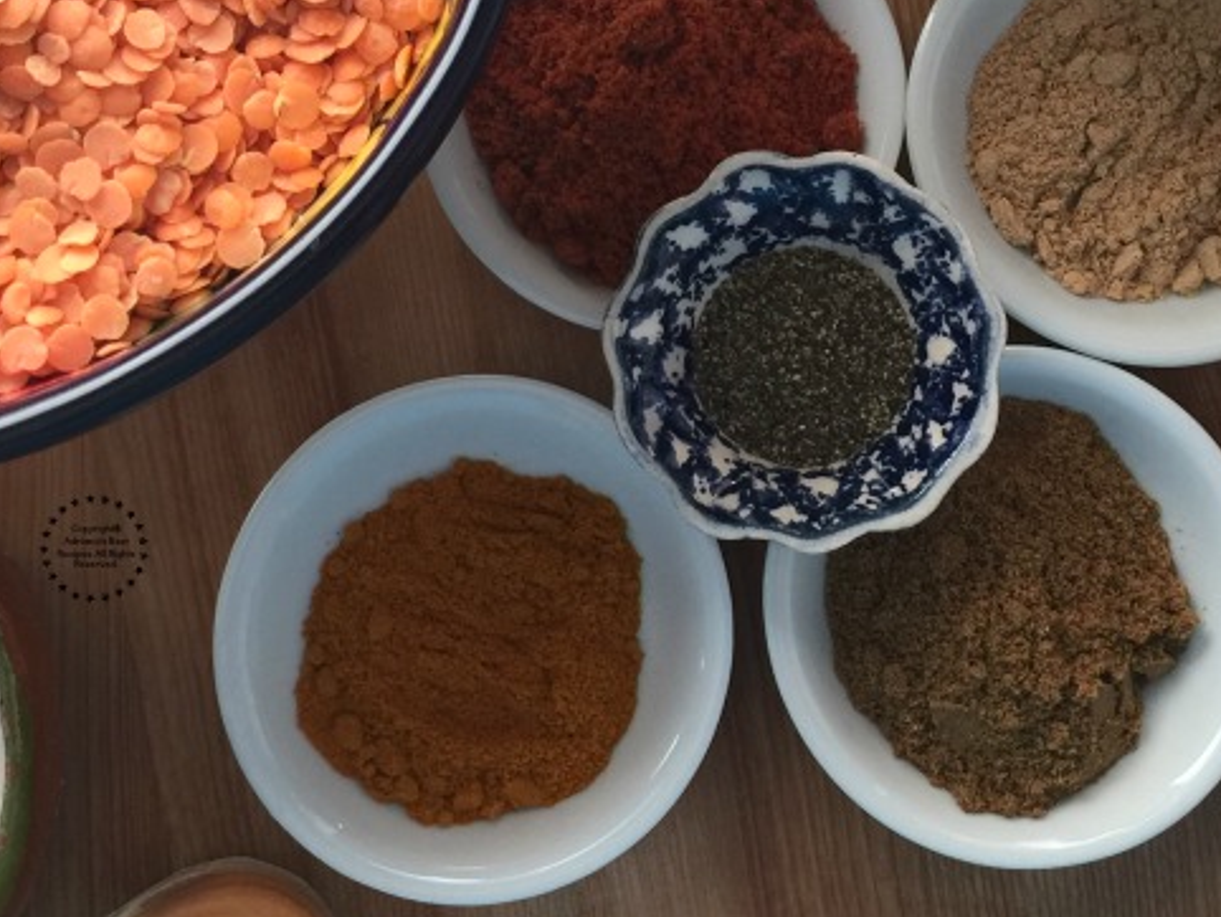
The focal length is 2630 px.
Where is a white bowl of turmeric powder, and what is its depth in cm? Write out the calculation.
Position in the image: (469, 644)
Opposite edges: (449, 903), (490, 376)
Size in the image = sqrt((490 - 449)^2 + (903 - 376)^2) = 529 px
True size ≈ 8.1 cm
Depth = focal length * true size / size in the image = 2630 * 8.1 / 529 = 40.3 cm
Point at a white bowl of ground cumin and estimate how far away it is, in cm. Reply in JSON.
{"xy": [1153, 120], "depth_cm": 41.1}
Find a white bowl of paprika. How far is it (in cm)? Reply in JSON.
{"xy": [657, 69], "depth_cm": 39.5}
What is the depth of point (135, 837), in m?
0.407
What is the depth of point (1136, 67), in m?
0.412
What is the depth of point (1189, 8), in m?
0.413
